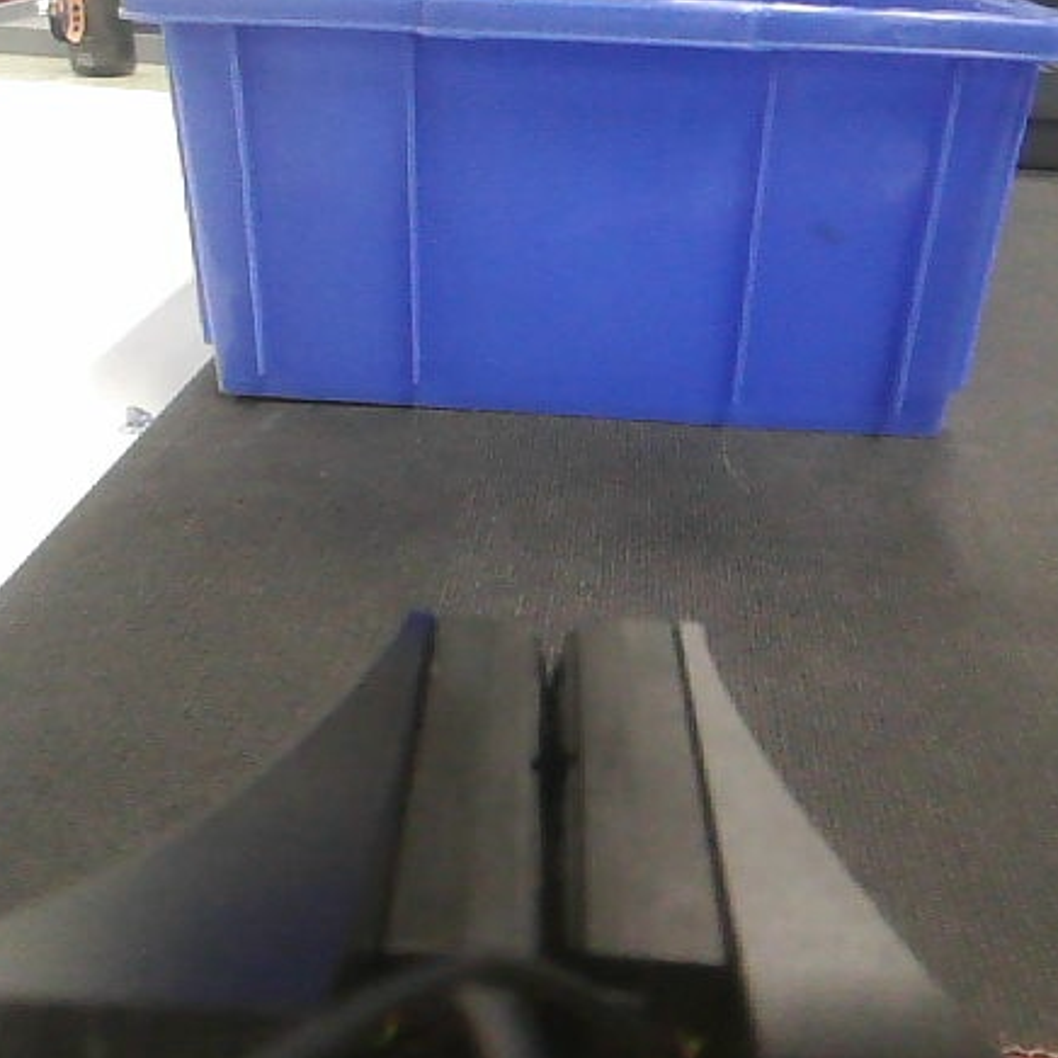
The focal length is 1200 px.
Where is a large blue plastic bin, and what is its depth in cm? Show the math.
Pixel: (603, 207)
Edges: (180, 152), (1008, 202)
Span in pixels = √((1008 − 180)² + (202 − 152)²) = 830 px
Actual span ≈ 32.7 cm
Depth = focal length × actual span / span in pixels = 1200 × 32.7 / 830 = 47.3 cm
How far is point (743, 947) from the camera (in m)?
0.075
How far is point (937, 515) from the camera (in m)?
0.451
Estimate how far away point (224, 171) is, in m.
0.481
